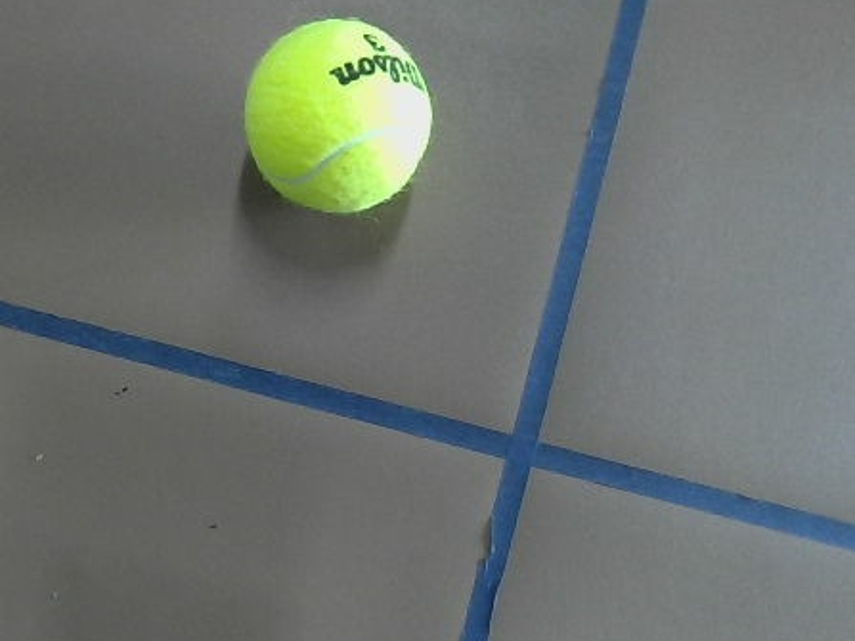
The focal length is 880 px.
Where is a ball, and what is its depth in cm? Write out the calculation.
Location: (335, 98)
Endpoints: (338, 20), (338, 211)
Span in pixels = 211 - 20 = 191 px
Real span ~ 6.5 cm
Distance from the camera = focal length * real span / span in pixels = 880 * 6.5 / 191 = 29.9 cm
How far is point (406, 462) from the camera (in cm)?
34.9
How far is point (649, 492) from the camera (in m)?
0.346
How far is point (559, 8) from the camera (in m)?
0.362
